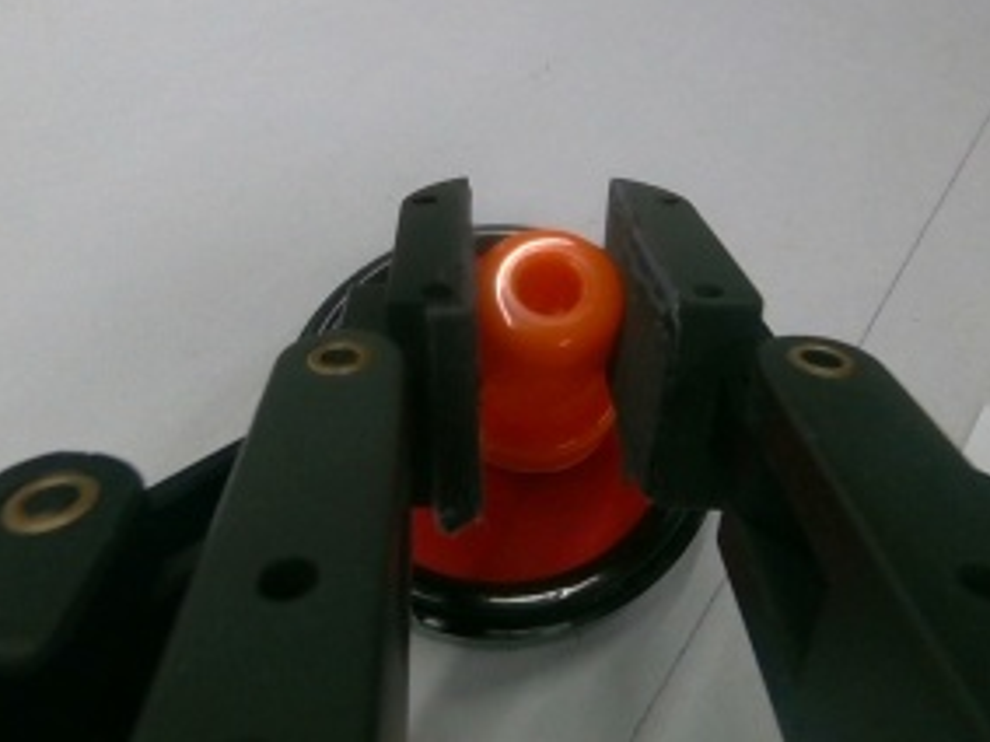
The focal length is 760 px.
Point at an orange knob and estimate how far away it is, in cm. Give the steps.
Pixel: (550, 299)
Opposite edges: (549, 232), (549, 470)
Apparent span = 470 − 232 = 238 px
Physical span ≈ 3.2 cm
Distance = focal length × physical span ÷ apparent span = 760 × 3.2 ÷ 238 = 10.2 cm
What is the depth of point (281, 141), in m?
0.16
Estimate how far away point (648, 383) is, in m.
0.09
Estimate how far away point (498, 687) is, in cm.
10.6
